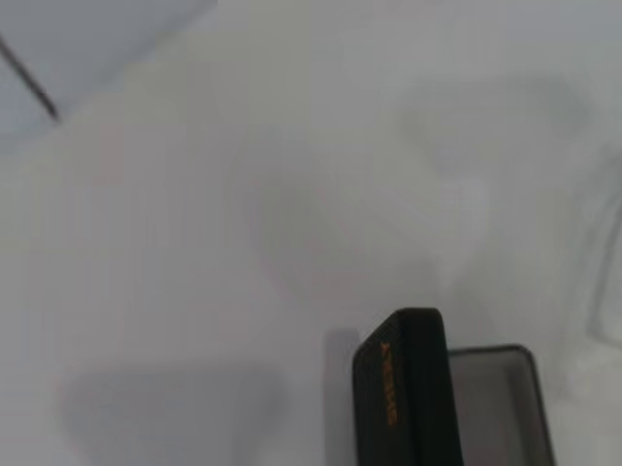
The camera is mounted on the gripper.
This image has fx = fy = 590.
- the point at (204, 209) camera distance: 13.3 in
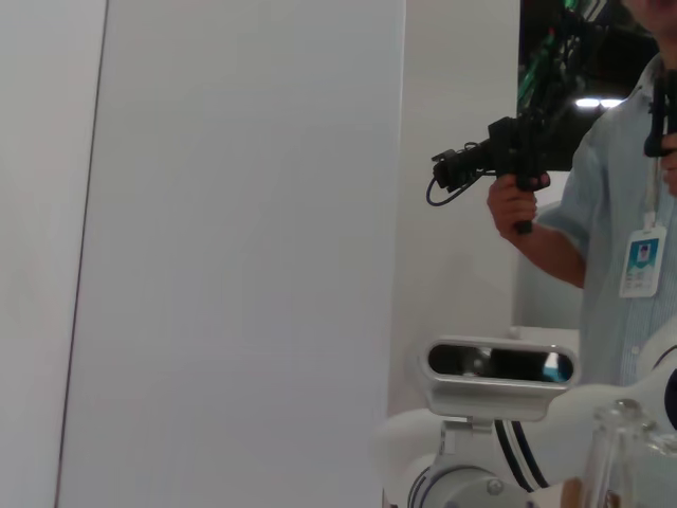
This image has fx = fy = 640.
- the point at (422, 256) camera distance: 72.2 in
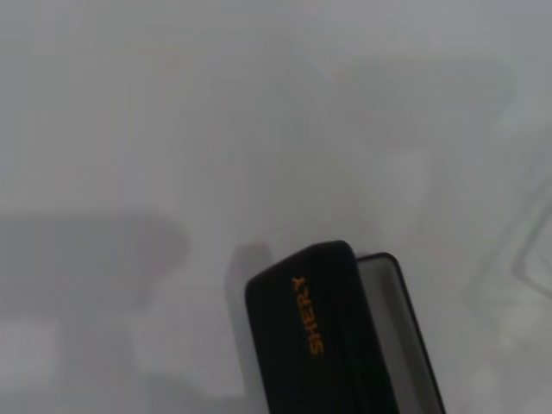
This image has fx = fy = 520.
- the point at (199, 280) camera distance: 10.5 in
